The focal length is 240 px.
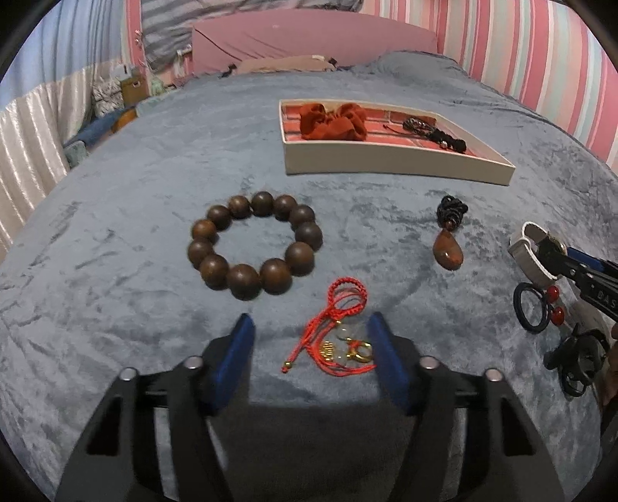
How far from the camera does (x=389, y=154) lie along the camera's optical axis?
0.713 feet

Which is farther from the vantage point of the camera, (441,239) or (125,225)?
(125,225)

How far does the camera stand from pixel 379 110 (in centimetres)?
38.8

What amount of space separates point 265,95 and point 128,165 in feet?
1.470

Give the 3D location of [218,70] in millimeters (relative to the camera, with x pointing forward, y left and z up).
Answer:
(1307, 699, 1391)

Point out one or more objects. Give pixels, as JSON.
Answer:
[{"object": "dark clip", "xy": [579, 359]}, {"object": "black cord", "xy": [448, 247]}, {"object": "brown wooden bead bracelet", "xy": [254, 245]}]

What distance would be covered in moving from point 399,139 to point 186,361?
0.378m

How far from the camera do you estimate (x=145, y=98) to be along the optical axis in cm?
132.9

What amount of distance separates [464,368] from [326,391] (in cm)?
7.9

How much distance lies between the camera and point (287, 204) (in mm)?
176

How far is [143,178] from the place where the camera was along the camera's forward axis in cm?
24.3

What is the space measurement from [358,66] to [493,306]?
1.842 metres

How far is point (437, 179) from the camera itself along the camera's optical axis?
0.235 meters

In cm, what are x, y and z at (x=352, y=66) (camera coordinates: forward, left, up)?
(134.1, -31.6, 138.2)

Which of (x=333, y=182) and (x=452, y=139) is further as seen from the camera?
(x=452, y=139)

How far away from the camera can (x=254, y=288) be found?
0.442ft

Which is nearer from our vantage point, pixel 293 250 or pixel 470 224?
pixel 293 250

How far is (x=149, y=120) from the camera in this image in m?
0.493
